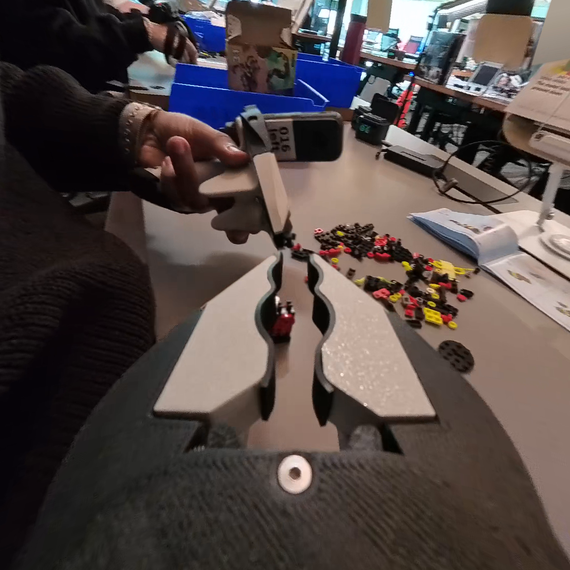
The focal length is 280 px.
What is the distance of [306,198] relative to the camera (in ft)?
1.490

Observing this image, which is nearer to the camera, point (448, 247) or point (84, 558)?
point (84, 558)

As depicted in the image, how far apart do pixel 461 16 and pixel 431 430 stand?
8.370 ft

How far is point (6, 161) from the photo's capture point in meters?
0.178

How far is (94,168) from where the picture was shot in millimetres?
289

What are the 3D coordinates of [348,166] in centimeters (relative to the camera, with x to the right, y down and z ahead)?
(13.7, -25.0, 58.2)

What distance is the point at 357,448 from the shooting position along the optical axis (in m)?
0.057

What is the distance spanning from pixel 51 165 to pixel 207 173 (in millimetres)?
171

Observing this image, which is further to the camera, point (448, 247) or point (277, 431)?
point (448, 247)

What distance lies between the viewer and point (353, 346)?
80 mm

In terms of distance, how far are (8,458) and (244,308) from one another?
12.5 cm

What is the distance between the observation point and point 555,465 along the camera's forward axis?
19.7 centimetres

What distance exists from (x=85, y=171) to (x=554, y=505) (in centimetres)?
47.2

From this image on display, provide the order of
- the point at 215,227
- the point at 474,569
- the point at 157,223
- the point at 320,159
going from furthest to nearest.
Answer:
the point at 157,223 → the point at 320,159 → the point at 215,227 → the point at 474,569

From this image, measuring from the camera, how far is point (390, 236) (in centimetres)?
40.0

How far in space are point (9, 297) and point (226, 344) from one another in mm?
134

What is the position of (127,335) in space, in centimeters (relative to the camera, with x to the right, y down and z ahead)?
(-10.1, 3.2, 18.6)

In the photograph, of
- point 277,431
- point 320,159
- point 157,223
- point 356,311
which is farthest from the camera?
point 157,223

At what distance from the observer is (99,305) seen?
6.96 inches

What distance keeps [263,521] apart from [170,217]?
37.6 centimetres

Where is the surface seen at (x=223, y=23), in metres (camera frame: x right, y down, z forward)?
(-0.320, -1.376, 1.470)

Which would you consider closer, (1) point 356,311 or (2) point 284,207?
(1) point 356,311

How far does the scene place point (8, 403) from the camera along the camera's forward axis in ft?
0.413
